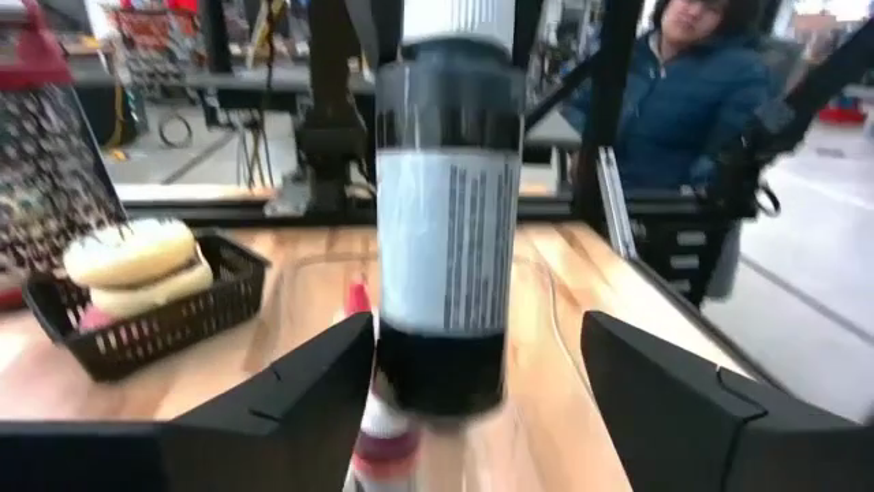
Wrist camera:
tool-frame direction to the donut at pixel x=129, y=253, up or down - down
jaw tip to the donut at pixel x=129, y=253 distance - 12.2 inches
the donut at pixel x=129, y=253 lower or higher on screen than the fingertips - higher
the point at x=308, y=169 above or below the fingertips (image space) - above
